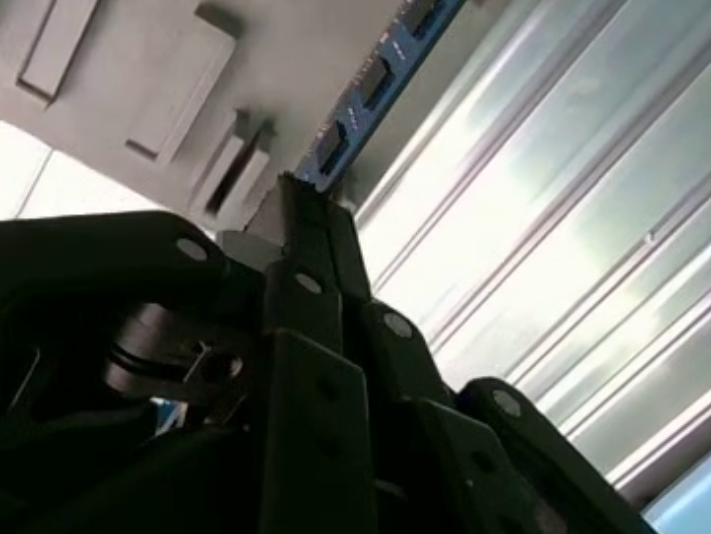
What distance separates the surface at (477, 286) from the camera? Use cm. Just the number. 33.2
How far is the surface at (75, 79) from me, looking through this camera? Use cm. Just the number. 27.5
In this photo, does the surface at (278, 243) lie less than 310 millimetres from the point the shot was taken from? yes
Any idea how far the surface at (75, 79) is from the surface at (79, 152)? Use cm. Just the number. 2.8
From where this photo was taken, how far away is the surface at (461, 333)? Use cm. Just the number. 34.2
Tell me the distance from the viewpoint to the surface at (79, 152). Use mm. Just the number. 288
